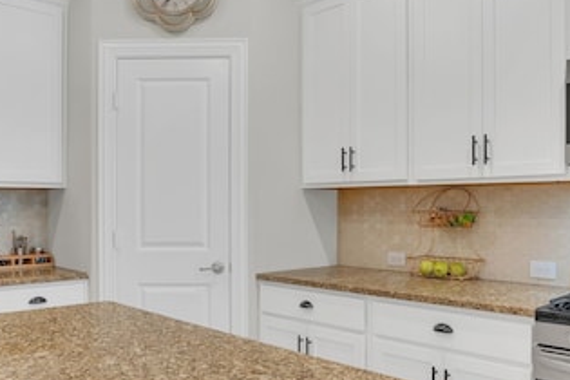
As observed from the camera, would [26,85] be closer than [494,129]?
No

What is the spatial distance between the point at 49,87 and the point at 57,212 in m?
0.74

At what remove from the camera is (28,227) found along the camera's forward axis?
363cm

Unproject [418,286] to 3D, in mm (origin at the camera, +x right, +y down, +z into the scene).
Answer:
(620, 448, 2574)

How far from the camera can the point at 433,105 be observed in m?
2.68

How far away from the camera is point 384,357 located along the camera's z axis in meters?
2.50

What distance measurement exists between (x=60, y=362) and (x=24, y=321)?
20.4 inches

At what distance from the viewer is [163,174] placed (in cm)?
319

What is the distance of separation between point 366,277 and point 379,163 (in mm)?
599

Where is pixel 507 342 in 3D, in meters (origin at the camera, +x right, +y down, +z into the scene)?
(0.84, 0.58, 2.07)

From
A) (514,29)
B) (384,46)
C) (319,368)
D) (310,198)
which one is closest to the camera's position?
(319,368)

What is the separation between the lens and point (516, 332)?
2049 millimetres

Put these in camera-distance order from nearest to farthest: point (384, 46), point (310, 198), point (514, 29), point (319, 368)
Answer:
point (319, 368), point (514, 29), point (384, 46), point (310, 198)

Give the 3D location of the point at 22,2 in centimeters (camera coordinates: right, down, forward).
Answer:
(-145, -104, 332)

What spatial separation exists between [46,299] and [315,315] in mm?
1436

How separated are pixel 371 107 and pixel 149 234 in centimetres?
139

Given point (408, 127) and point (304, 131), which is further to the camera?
point (304, 131)

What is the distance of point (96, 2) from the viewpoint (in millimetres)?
3227

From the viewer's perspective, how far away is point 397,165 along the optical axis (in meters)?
2.82

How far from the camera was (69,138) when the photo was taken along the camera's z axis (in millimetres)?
3413

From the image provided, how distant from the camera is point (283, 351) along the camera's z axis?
131 centimetres

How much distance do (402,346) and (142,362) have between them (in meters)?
1.49

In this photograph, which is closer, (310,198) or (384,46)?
(384,46)
